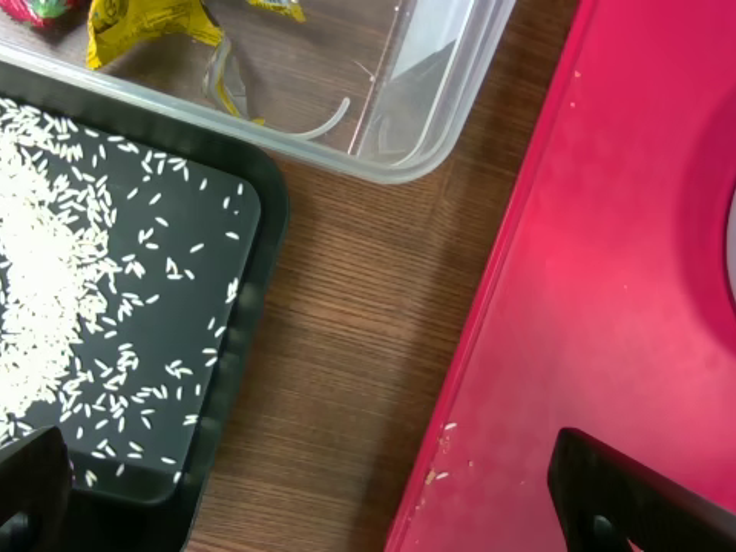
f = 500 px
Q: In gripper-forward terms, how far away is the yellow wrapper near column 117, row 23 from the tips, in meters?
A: Still 0.126 meters.
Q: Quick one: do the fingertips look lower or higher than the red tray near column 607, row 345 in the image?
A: In the image, the fingertips appear lower than the red tray near column 607, row 345.
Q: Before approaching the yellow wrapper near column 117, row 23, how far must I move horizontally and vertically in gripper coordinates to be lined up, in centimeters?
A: The gripper should go 6.9 centimeters left and 7.6 centimeters up.
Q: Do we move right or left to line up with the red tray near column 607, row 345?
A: Going by the photo, right.
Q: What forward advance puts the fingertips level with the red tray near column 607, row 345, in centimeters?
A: 14.8 centimeters or so.
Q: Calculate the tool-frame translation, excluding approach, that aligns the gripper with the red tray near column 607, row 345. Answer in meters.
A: To center the red tray near column 607, row 345 on the tool axis, the gripper moves 0.156 meters right and 0.075 meters down.
